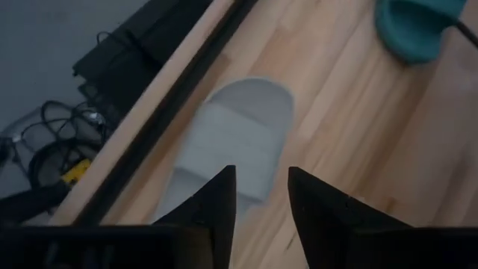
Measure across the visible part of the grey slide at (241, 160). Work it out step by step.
True size: about 9.2 cm
Opposite edges: (183, 138), (274, 173)
Size in the image = sqrt((274 - 183)^2 + (173 - 138)^2) = 97 px
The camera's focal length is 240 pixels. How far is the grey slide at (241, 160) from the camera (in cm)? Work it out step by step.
Depth = focal length * true size / size in the image = 240 * 9.2 / 97 = 22.8 cm
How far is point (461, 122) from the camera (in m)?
0.36
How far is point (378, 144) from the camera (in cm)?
32.8
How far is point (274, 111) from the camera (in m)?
0.27
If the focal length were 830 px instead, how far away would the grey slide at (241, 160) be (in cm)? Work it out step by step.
Depth = focal length * true size / size in the image = 830 * 9.2 / 97 = 78.7 cm
